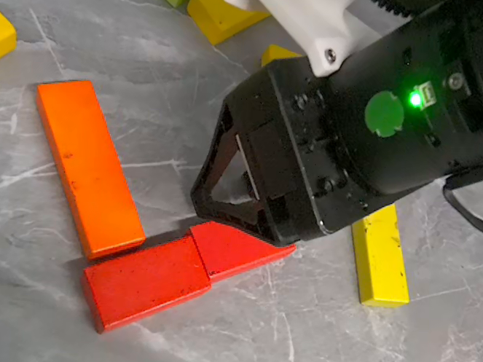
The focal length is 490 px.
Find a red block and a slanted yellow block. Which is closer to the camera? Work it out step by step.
Red block: at (135, 285), depth ≈ 24.0 cm
Slanted yellow block: at (383, 288), depth ≈ 30.8 cm
Depths: 24.0 < 30.8
Closer to the camera: red block
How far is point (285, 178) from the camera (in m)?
0.188
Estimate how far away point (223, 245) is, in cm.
26.7
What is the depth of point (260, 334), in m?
0.276
